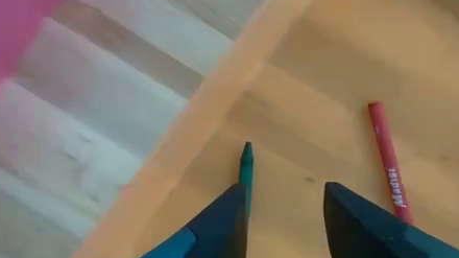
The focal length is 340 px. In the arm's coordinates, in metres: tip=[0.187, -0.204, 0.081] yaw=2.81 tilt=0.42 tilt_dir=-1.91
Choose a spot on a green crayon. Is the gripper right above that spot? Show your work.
Green crayon: at (248, 163)
Going straight down, the gripper lands at: (275, 179)
Gap right in the picture ≈ -0.015 m
Gap up in the picture ≈ 0.010 m
Picture right, in the arm's axes = (cos(yaw), sin(yaw)) = (cos(2.81), sin(2.81)) = (-0.946, 0.326)
Picture up, in the arm's axes = (-sin(yaw), cos(yaw)) = (-0.326, -0.946)
Move = gap right × picture right + gap up × picture up = -0.015 × (-0.946, 0.326) + 0.010 × (-0.326, -0.946) = (0.011, -0.014) m
New position = tip + move = (0.187, -0.204) + (0.011, -0.014) = (0.198, -0.218) m
Length of the move = √(0.011² + (-0.014)²) = 0.018 m
Lined up (within 0.02 m)? 0.018 < 0.02, so yes
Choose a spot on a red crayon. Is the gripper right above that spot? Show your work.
Red crayon: at (387, 163)
Going straight down, the gripper lands at: (275, 179)
Gap right in the picture ≈ 0.066 m
Gap up in the picture ≈ 0.010 m
Picture right, in the arm's axes = (cos(yaw), sin(yaw)) = (cos(2.81), sin(2.81)) = (-0.946, 0.326)
Picture up, in the arm's axes = (-sin(yaw), cos(yaw)) = (-0.326, -0.946)
Move = gap right × picture right + gap up × picture up = 0.066 × (-0.946, 0.326) + 0.010 × (-0.326, -0.946) = (-0.066, 0.012) m
New position = tip + move = (0.187, -0.204) + (-0.066, 0.012) = (0.121, -0.192) m
Length of the move = √((-0.066)² + 0.012²) = 0.067 m
Lined up (within 0.02 m)? 0.067 ≥ 0.02, so no
